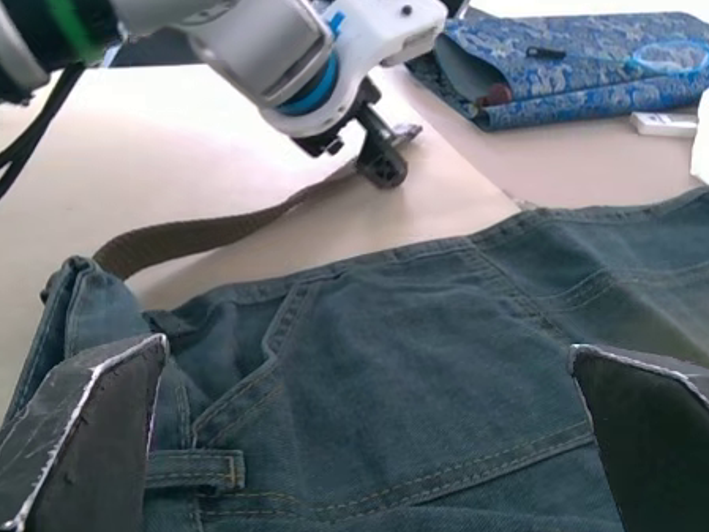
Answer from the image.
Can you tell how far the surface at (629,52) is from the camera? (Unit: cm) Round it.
around 67 cm

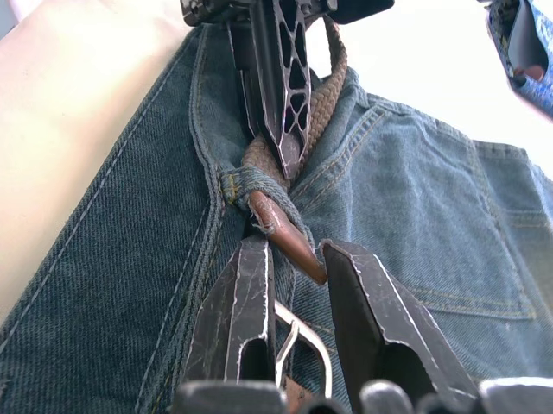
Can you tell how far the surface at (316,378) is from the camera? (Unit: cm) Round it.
around 11 cm

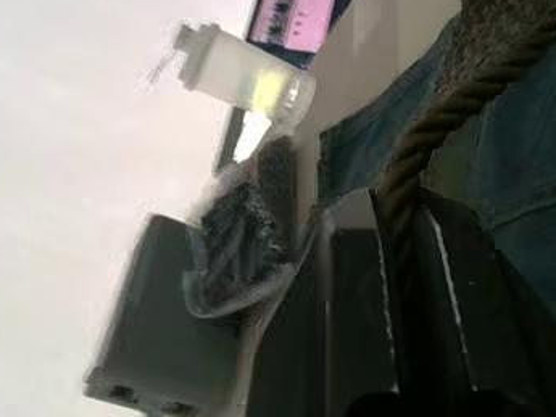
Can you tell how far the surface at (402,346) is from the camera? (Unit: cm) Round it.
around 6 cm

